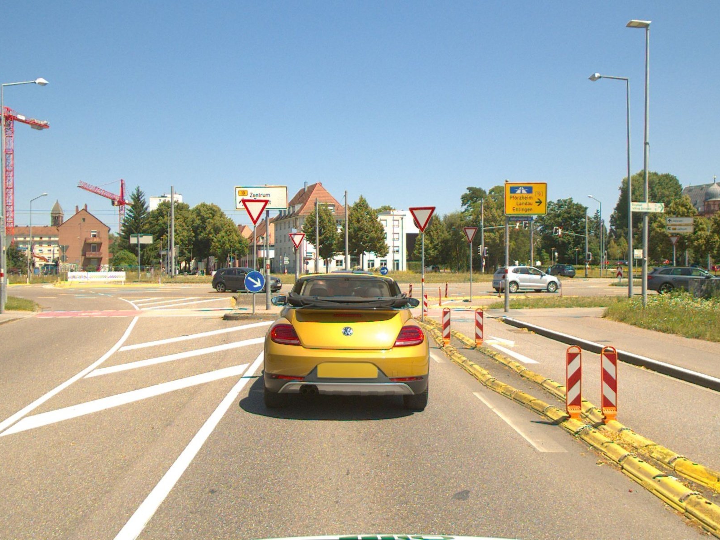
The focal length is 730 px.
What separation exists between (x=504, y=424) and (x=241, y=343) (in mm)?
8399

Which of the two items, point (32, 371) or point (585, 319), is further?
point (585, 319)

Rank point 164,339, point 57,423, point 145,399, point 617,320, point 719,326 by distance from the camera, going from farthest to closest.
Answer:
point 617,320
point 164,339
point 719,326
point 145,399
point 57,423

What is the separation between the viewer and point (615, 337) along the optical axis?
15.1 metres

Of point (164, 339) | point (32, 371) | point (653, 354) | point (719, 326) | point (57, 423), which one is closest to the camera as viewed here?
point (57, 423)

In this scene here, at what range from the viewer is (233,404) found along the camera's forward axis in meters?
8.13

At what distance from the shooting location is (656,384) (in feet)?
32.5

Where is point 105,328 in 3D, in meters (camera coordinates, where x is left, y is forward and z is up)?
(6.92, 19.74, -1.51)

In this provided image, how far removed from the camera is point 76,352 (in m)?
13.8

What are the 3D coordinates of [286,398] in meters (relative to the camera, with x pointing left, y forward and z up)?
(0.73, 7.22, -1.21)

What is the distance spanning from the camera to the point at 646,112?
20829mm

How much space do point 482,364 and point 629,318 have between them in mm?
8788

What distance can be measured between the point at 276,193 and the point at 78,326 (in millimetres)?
8089

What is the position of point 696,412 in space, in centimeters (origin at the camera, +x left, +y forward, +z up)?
(-368, 796, -149)

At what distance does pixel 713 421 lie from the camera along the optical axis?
295 inches

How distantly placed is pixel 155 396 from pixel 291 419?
2.27 meters

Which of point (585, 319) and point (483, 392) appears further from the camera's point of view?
point (585, 319)

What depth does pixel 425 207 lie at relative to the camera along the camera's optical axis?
21505 millimetres

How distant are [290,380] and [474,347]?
7.86m

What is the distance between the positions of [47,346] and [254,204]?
7.58 metres

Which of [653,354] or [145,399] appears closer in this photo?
[145,399]

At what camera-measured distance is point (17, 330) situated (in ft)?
64.7

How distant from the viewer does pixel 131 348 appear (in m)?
14.3
